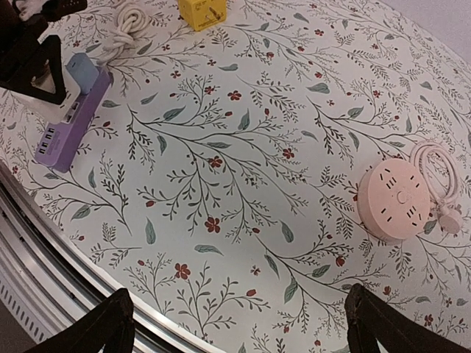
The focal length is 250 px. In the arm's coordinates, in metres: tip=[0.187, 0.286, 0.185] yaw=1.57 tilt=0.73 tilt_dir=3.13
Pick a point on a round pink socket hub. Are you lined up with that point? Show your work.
Round pink socket hub: at (393, 204)
Spot straight below the gripper: (238, 271)
Gap right in the picture ≈ 0.184 m
Gap up in the picture ≈ 0.061 m
Picture right, in the arm's axes = (cos(yaw), sin(yaw)) = (cos(1.57), sin(1.57)) = (0.001, 1.000)
Picture up, in the arm's axes = (-sin(yaw), cos(yaw)) = (-1.000, 0.001)
Move = gap right × picture right + gap up × picture up = 0.184 × (0.001, 1.000) + 0.061 × (-1.000, 0.001) = (-0.061, 0.184) m
Goal = tip + move = (0.187, 0.286) + (-0.061, 0.184) = (0.126, 0.470) m
Length of the move = √((-0.061)² + 0.184²) = 0.194 m
Lined up (within 0.02 m)? 0.194 ≥ 0.02, so no
